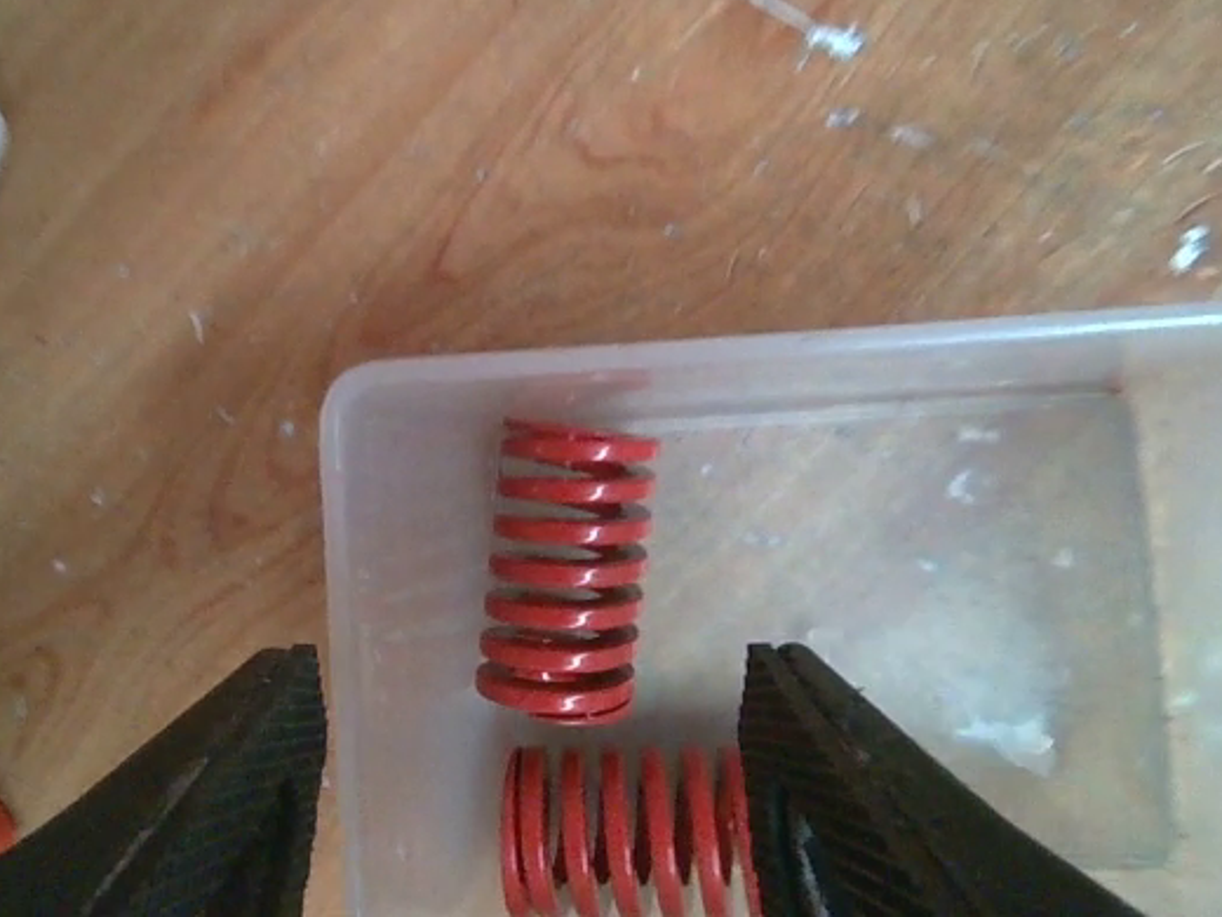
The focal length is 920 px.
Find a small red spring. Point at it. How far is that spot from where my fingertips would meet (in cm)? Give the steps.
Where the fingertips would meet: at (528, 686), depth: about 9.5 cm
Small red spring: at (565, 605), depth: about 16.2 cm
Ahead = object depth - fingertip depth = 16.2 - 9.5 = 6.7 cm
Right of the fingertips: about 0.7 cm
Down from the fingertips: about 0.9 cm
Straight-line distance = sqrt(ahead^2 + right^2 + down^2) = sqrt(6.7^2 + 0.7^2 + 0.9^2) = 6.8 cm
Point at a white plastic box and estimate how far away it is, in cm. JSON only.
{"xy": [999, 516], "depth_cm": 17.8}
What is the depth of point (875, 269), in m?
0.185
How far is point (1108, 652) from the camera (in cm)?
17.4
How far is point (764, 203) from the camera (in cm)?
18.9
